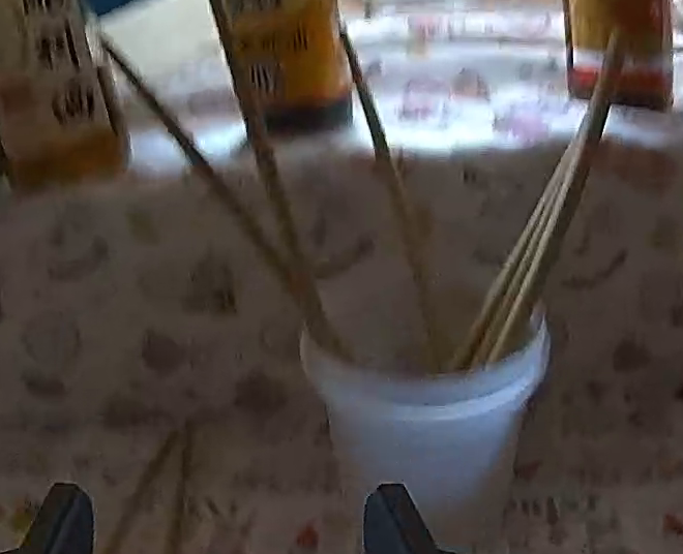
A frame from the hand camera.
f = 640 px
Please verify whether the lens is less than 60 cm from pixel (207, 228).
yes

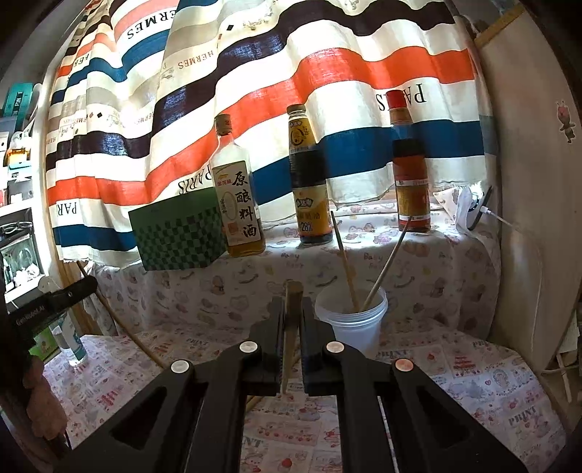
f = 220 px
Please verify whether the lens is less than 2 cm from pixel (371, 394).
no

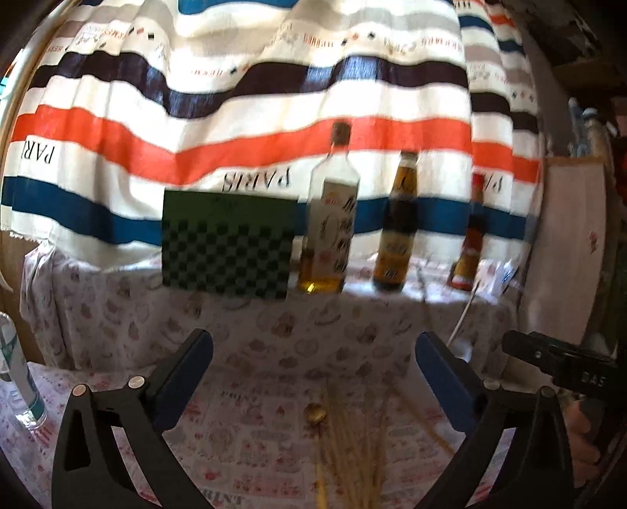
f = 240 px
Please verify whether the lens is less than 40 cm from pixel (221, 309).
yes

